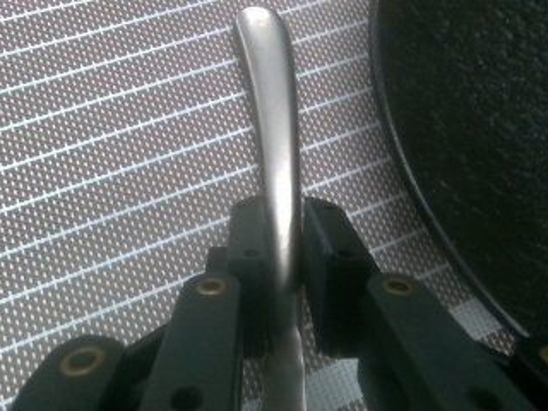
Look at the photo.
Question: How far is the slim metal handle from where the picture was taken? Round it. (Use 'can't see it' if it's out of view.)
Answer: Its depth is about 0.10 metres.

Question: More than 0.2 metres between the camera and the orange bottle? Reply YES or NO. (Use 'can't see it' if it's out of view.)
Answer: can't see it

Question: the depth at the point at [440, 355]? Round it.
Answer: Roughly 0.06 metres from the viewpoint.

Question: Give the depth of the point at [300, 216] relative to the camera. Round it.
Answer: The camera is 0.10 metres from the point at [300, 216].

